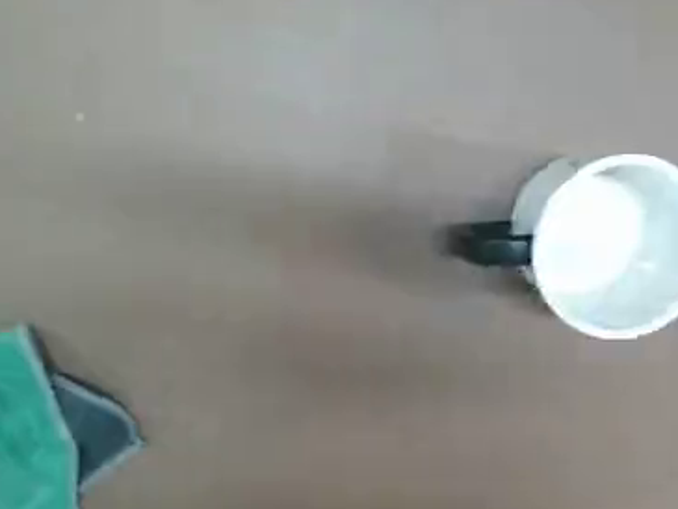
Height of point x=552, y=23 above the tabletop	0 centimeters
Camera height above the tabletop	44 centimeters
